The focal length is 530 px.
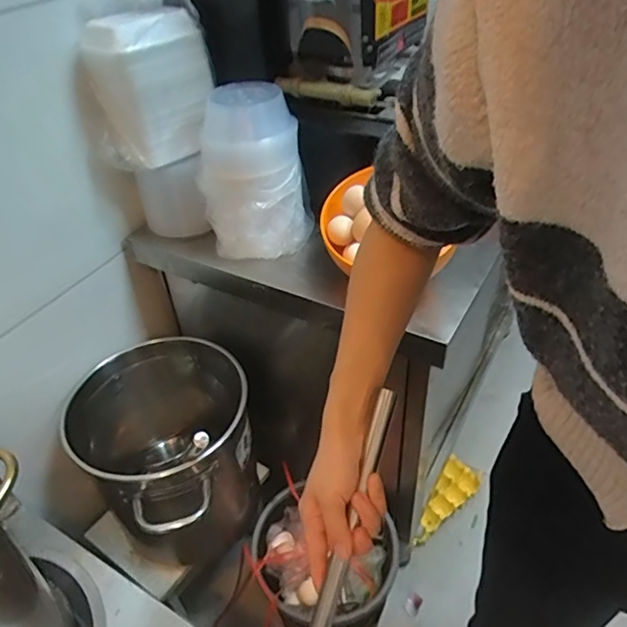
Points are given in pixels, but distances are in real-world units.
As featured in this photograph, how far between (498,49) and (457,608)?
121.7cm

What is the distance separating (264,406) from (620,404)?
852 millimetres

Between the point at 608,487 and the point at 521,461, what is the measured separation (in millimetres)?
196

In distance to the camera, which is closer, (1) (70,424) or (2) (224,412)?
(1) (70,424)

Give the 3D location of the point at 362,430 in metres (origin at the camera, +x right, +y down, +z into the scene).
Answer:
(0.044, 0.105, 0.478)

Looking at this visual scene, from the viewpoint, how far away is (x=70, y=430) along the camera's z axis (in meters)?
0.971

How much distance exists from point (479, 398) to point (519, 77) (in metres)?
1.412

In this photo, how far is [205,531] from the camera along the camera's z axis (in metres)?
1.028

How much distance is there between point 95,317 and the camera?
978 millimetres

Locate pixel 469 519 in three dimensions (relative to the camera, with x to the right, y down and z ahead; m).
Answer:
(0.376, 0.495, 1.280)

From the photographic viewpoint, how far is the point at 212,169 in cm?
81.6

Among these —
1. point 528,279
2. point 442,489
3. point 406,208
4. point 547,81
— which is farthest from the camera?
point 442,489

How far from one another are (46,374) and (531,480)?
31.57 inches

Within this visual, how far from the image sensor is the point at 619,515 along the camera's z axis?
0.400m

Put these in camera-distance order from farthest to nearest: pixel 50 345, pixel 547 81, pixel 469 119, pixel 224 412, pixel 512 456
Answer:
pixel 224 412 → pixel 50 345 → pixel 512 456 → pixel 469 119 → pixel 547 81

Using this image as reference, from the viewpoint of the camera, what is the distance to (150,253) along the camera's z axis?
3.001 feet

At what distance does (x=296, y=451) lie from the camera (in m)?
1.192

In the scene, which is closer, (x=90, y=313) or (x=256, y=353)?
(x=90, y=313)

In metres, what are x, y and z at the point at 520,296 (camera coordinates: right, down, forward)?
(0.124, -0.010, 0.319)

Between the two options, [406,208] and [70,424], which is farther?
[70,424]

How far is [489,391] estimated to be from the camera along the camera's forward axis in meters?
1.547

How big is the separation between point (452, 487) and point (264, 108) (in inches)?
40.15

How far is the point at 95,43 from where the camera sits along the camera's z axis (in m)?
0.760
